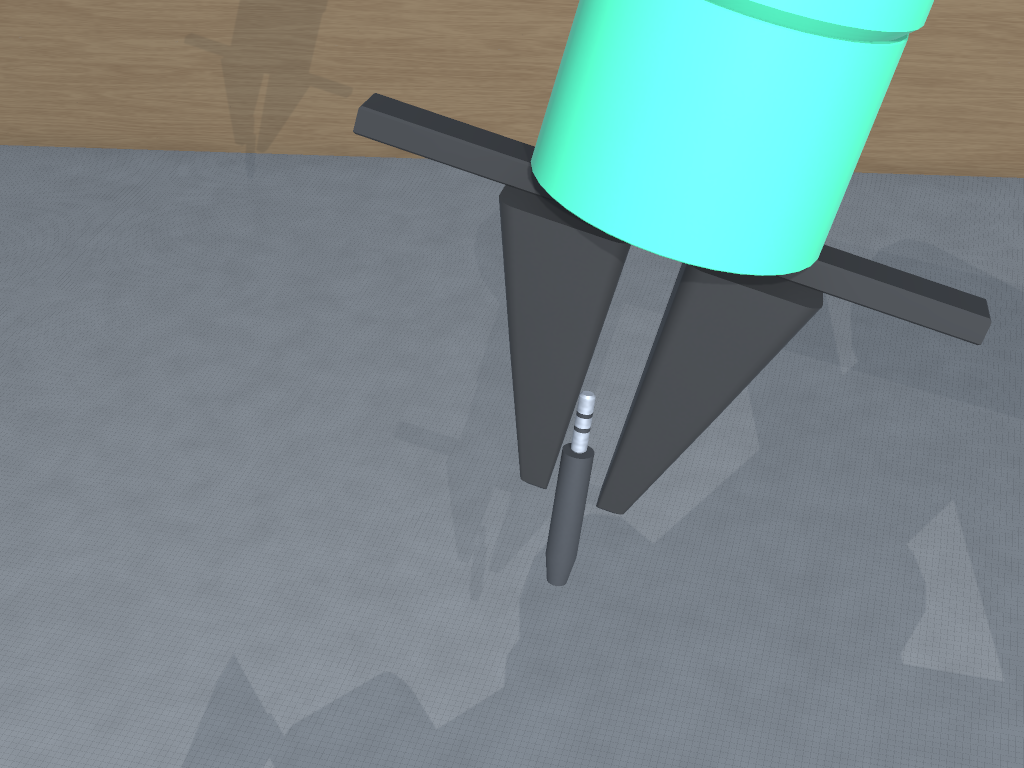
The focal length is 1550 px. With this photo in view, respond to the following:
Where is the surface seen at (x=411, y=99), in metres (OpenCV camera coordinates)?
(-0.202, -0.571, 3.123)

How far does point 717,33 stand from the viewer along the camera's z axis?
0.263 m

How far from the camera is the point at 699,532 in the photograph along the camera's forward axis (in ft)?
7.252

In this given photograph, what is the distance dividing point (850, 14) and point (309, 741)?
1.743 meters

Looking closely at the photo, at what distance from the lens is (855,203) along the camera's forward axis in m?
3.003

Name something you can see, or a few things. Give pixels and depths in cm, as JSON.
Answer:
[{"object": "plug", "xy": [570, 496], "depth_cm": 33.7}]

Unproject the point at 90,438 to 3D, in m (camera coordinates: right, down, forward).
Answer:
(-0.657, 0.085, 2.422)

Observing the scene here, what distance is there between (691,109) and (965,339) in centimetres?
7.7

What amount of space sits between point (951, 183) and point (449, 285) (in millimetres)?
1041

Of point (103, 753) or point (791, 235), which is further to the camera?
point (103, 753)

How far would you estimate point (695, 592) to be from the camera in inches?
82.99

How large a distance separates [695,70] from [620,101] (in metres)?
0.016

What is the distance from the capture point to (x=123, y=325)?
105.93 inches

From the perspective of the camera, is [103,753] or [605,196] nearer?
[605,196]

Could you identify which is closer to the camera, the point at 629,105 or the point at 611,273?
the point at 629,105

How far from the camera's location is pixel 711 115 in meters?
0.268

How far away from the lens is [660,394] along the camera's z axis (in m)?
0.314

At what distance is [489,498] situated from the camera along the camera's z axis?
228.2cm
